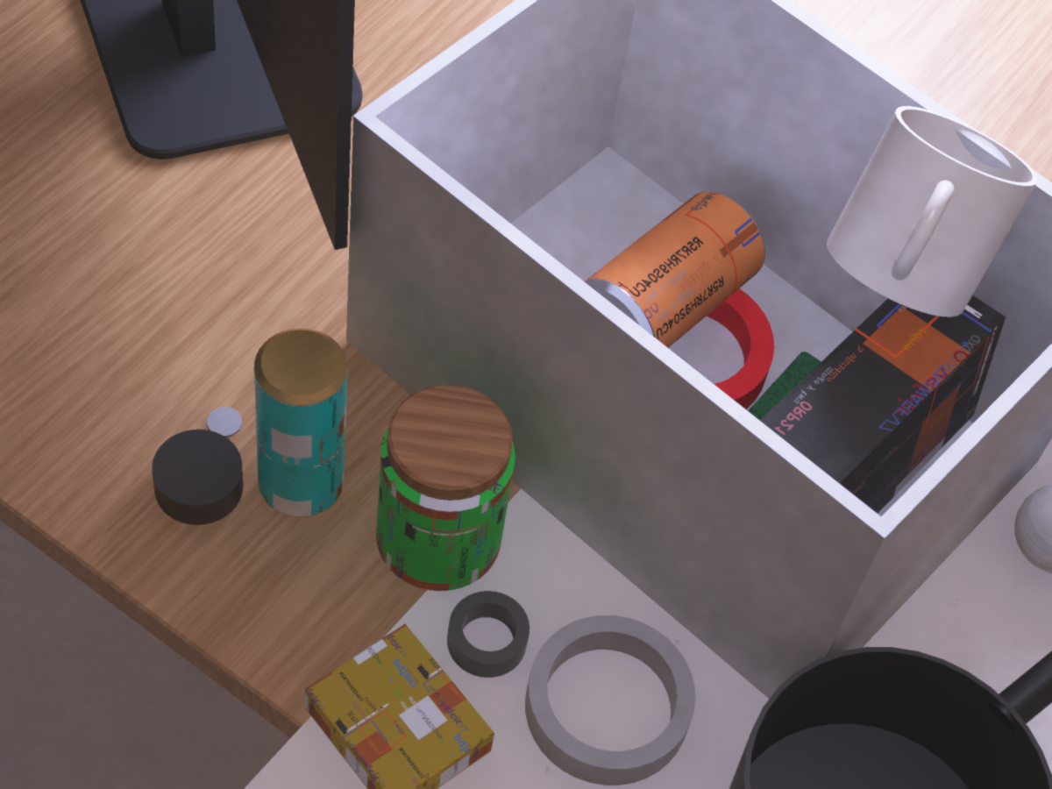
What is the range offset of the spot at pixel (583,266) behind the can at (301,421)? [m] 0.220 m
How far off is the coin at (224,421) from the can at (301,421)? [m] 0.141 m
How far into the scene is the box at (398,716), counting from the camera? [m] 1.119 m
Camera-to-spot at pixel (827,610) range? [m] 1.070 m
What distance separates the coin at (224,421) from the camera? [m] 1.248 m
